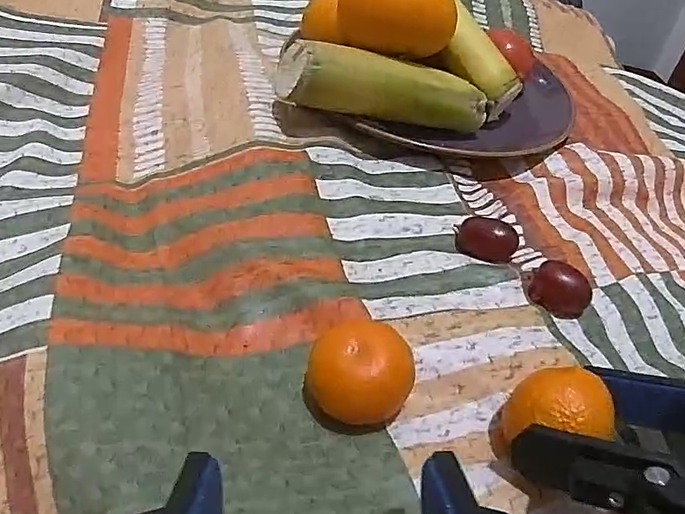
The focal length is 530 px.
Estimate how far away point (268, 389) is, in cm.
18.1
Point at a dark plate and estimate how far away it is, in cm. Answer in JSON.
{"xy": [540, 118], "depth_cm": 30.3}
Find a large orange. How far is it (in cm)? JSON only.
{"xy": [357, 379], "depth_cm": 16.2}
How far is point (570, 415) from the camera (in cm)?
14.9
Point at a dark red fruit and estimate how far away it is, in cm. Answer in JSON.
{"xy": [487, 239], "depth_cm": 22.5}
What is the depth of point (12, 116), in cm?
24.8
